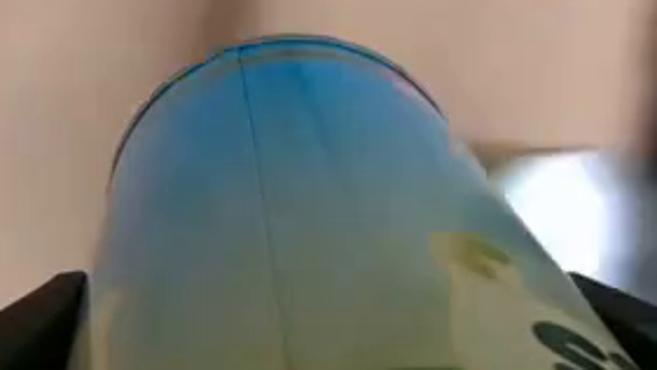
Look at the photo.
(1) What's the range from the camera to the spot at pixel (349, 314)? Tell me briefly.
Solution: I'd say 2.7 in.
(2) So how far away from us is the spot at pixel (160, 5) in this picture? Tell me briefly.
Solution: Its depth is about 11.9 in.
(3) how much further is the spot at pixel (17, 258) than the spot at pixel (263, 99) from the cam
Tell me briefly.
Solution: 7.2 in.
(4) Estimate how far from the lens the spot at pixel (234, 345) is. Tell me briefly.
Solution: Looks like 2.6 in.
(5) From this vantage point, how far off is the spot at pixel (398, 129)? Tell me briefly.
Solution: Approximately 4.1 in.
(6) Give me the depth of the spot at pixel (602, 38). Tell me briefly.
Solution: Depth: 13.9 in.
